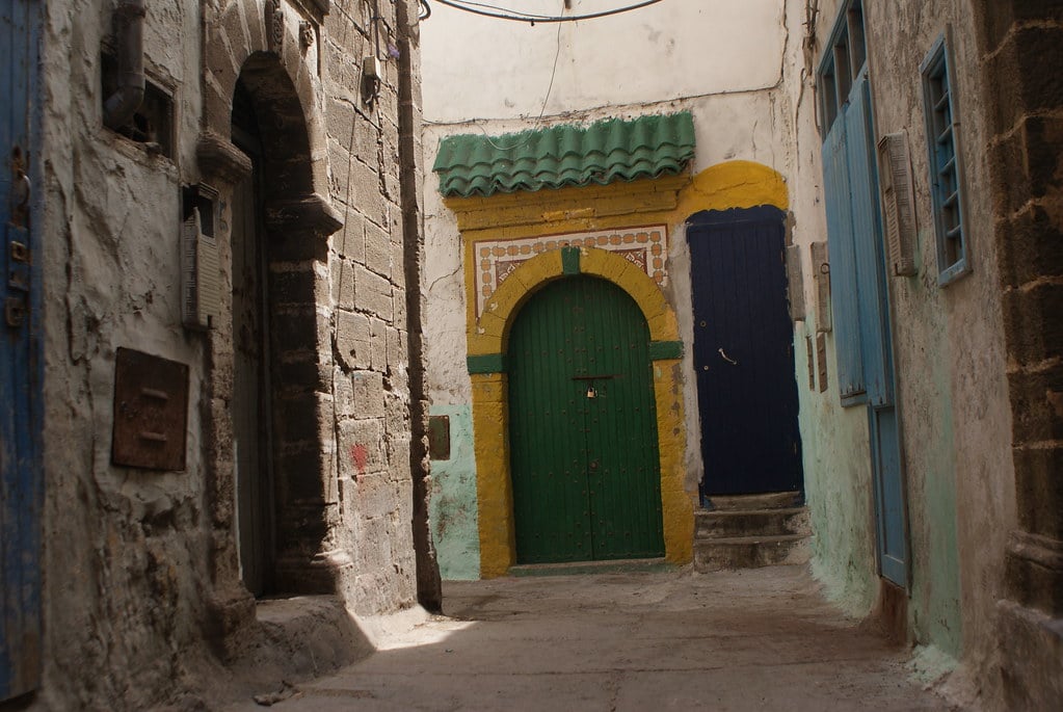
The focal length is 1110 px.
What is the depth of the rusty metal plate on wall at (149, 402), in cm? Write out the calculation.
Endpoints: (152, 354), (148, 470)
True span: about 38.0 cm
Span in the image = sqrt((152 - 148)^2 + (470 - 354)^2) = 116 px
Depth = focal length * true span / span in the image = 1110 * 38.0 / 116 = 363.6 cm
